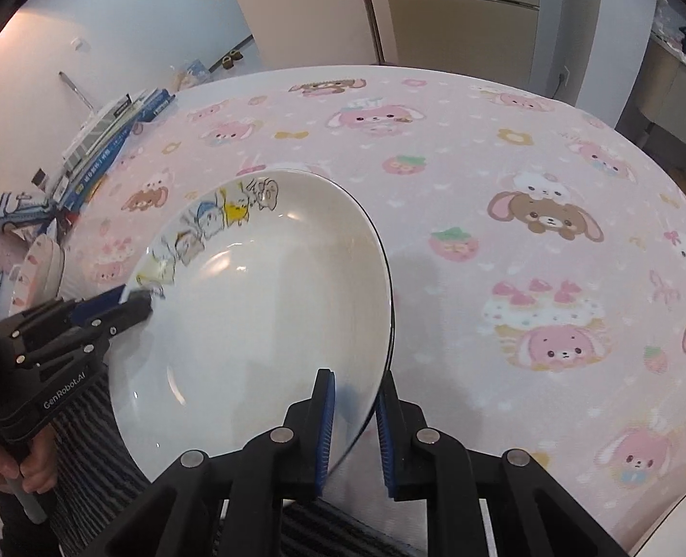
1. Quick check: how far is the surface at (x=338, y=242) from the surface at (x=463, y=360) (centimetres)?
Approx. 9.7 centimeters.
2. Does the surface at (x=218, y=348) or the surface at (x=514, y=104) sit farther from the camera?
The surface at (x=514, y=104).
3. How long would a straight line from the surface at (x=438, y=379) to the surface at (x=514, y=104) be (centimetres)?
Approx. 29.5 centimeters.
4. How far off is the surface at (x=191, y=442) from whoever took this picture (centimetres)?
Approx. 14.4 centimeters.
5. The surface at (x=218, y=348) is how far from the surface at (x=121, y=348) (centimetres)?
Approx. 7.9 centimeters.
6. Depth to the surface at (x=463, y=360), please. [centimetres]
Approx. 15.3 centimeters.
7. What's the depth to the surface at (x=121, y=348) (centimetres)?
Approx. 16.5 centimeters.
